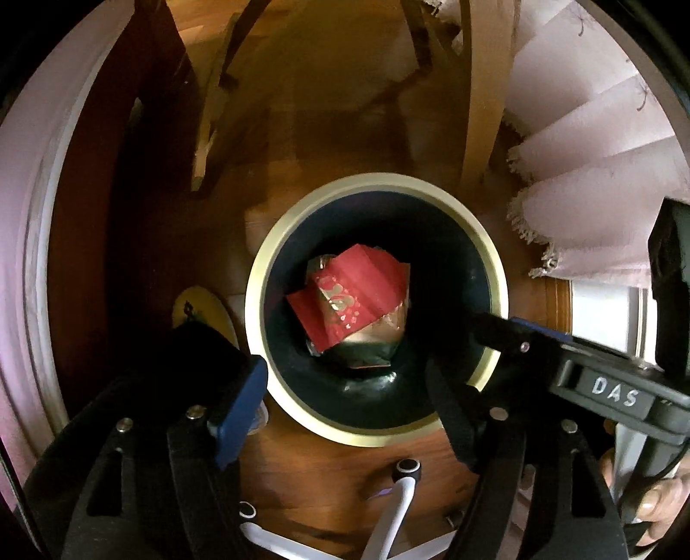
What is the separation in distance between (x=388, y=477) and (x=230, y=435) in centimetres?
55.7

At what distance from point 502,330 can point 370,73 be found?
2.141 ft

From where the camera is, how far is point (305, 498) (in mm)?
445

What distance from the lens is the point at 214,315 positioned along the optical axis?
15.74 inches

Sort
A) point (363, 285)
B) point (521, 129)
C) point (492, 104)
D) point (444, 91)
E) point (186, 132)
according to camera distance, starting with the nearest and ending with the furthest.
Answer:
point (492, 104)
point (363, 285)
point (186, 132)
point (521, 129)
point (444, 91)

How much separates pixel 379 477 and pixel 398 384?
326 millimetres

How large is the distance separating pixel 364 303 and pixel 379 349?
7.5 cm

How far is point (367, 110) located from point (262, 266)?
1.574ft

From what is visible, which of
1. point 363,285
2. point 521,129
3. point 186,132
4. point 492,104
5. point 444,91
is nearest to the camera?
point 492,104

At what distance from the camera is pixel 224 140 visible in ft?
1.393

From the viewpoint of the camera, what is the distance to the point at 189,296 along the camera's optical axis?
1.271 ft

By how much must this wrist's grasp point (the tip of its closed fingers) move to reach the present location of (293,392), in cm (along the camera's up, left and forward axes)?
(-4.9, 4.2, 7.3)

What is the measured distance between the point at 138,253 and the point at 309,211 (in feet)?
1.318

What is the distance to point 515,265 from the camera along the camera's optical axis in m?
0.496

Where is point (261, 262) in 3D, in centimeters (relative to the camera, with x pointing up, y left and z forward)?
(2.2, 6.3, 19.4)

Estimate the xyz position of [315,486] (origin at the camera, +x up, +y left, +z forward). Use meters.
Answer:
(-0.416, 0.060, 0.448)

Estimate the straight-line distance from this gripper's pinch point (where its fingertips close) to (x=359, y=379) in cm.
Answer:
24.1

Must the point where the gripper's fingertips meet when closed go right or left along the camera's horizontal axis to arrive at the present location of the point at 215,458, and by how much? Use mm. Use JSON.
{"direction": "left", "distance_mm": 36}

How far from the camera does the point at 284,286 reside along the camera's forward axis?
0.299m

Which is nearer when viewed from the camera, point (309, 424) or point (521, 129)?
point (309, 424)

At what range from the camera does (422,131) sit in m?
0.498

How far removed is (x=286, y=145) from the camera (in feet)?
1.469

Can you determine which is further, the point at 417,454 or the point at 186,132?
the point at 417,454

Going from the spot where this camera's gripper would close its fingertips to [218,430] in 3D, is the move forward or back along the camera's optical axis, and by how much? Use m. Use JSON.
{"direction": "back", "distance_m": 0.066}

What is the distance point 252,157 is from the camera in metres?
0.435

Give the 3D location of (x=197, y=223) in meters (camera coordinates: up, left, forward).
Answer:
(0.120, 0.261, 0.410)
